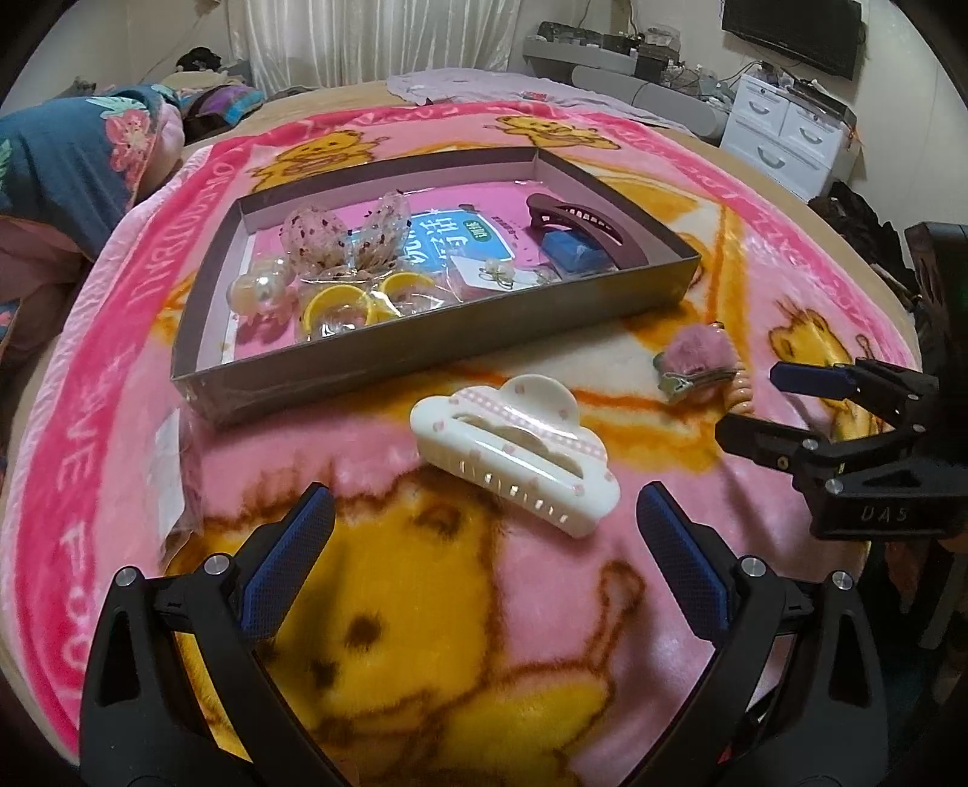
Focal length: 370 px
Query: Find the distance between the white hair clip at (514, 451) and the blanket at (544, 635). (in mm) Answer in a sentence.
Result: From the white hair clip to the blanket it is 66 mm.
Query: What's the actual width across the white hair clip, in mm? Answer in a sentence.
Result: The width of the white hair clip is 45 mm.
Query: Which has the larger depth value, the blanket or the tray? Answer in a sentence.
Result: Between the blanket and the tray, the greater distance from the camera belongs to the tray.
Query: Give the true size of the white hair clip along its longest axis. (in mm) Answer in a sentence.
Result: The overall length of the white hair clip works out to 70 mm.
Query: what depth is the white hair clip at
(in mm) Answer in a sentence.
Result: The white hair clip sits 120 mm from the camera.
